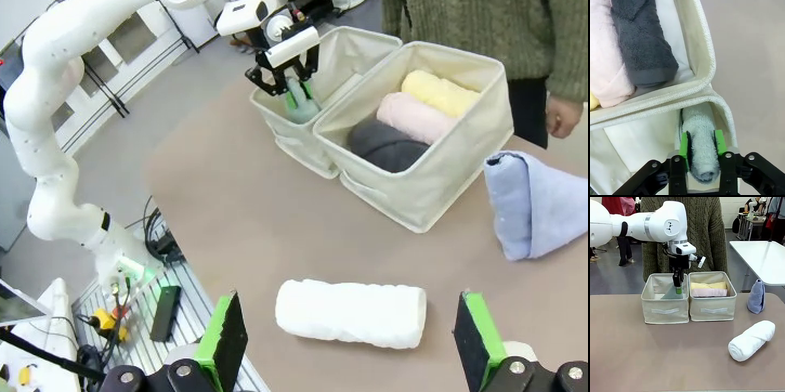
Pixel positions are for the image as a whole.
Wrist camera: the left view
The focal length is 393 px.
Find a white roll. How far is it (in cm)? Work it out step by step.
Pixel: (352, 311)
Edge pixels: (348, 342), (352, 282)
Span in pixels = √((352 - 348)² + (342 - 282)²) = 60 px
Physical span ≈ 8.2 cm
Distance = focal length · physical span / span in pixels = 393 · 8.2 / 60 = 53.7 cm
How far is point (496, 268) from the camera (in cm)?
53.5
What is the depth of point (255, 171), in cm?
85.8
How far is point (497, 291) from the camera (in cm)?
51.4
